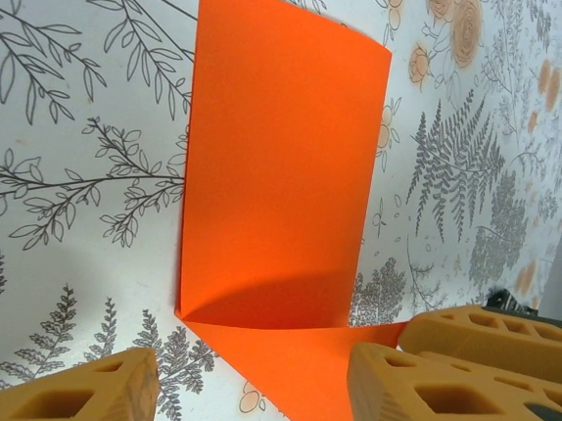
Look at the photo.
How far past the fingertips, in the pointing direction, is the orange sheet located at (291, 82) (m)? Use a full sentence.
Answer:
For the fingertips to be even with the orange sheet located at (291, 82), the arm must advance 0.075 m.
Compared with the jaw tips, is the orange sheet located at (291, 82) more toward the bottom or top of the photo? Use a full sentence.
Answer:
The orange sheet located at (291, 82) is closer to the top edge than the jaw tips.
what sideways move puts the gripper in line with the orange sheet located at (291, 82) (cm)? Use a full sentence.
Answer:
The arm's lateral step to align the jaws with the orange sheet located at (291, 82) is 1.4 cm right.
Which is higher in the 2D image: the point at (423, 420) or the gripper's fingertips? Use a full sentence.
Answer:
In the 2D image, the gripper's fingertips appear higher than the point at (423, 420).
